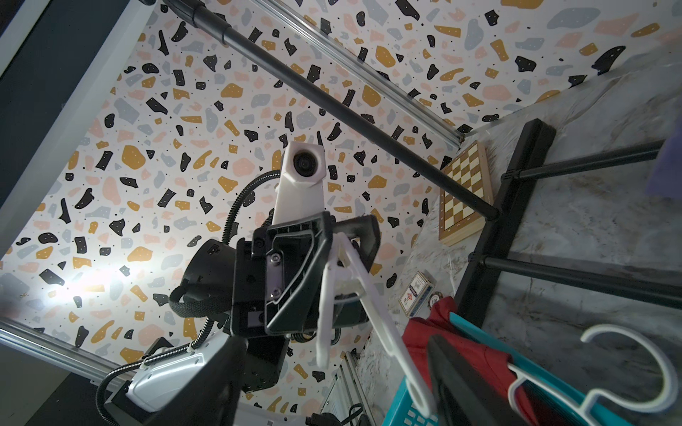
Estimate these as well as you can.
To line the hand up with the white plastic spring clothespin near (x=385, y=326), how far left or right, and how far up or down?
Answer: right: 0.8 inches / up: 0.3 inches
